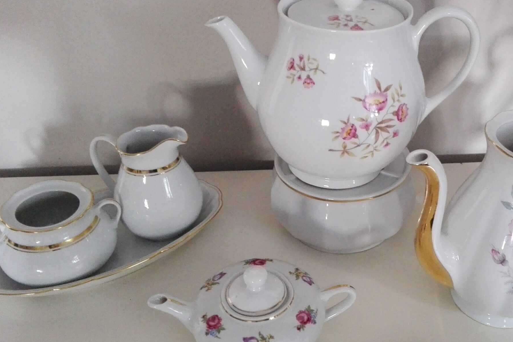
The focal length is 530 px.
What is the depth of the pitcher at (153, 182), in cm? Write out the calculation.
Edges: (133, 128), (163, 239)
True size ≈ 11.4 cm
Apparent size = √((163 − 133)² + (239 − 128)²) = 115 px
Distance from the camera = focal length × true size / apparent size = 530 × 11.4 / 115 = 52.5 cm
